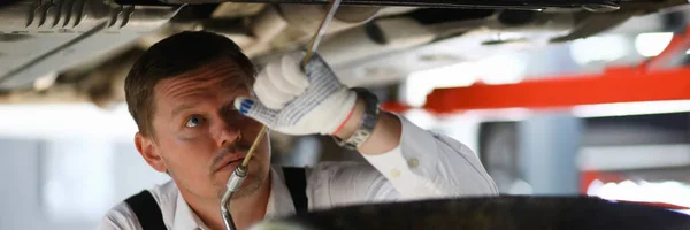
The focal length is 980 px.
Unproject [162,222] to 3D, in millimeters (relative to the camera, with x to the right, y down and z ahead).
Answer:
(-287, 169, 1541)

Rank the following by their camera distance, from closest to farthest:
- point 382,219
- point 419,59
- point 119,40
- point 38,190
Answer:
point 382,219
point 119,40
point 419,59
point 38,190

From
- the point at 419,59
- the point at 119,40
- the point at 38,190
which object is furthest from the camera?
the point at 38,190

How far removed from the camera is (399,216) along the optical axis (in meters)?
0.62

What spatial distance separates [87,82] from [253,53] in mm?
797

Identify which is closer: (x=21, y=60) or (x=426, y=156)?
(x=426, y=156)

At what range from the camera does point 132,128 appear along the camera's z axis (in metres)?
5.77

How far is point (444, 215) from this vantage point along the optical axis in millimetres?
621

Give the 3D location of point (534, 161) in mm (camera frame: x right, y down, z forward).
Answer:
(1128, 278, 5836)

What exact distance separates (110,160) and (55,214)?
1.52 ft

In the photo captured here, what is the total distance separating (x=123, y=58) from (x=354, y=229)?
6.43 ft

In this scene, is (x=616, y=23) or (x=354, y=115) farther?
(x=616, y=23)

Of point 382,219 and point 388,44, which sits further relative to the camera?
point 388,44

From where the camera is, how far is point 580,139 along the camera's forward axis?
19.1 ft

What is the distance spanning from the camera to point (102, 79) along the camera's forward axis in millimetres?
2682

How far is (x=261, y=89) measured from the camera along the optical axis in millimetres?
1035

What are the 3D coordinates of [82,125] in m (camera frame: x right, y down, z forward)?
(-1.55, 0.06, 5.77)

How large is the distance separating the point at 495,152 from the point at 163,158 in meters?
4.94

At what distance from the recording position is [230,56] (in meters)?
1.46

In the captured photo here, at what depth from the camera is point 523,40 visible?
189cm

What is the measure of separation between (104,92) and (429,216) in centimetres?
233

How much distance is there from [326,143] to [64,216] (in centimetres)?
193

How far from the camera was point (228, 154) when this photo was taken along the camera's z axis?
4.50ft
